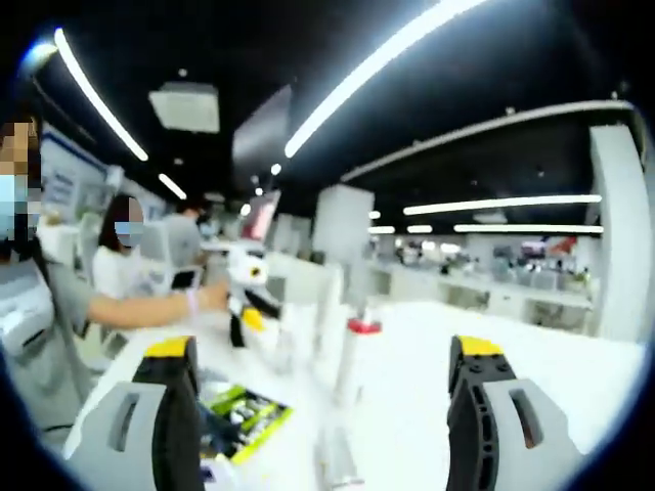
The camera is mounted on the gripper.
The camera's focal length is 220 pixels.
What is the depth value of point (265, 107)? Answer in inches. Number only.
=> 33.9
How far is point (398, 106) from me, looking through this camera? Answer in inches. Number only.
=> 90.0
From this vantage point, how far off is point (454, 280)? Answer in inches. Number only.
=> 93.1
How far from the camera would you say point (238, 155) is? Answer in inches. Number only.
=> 43.6
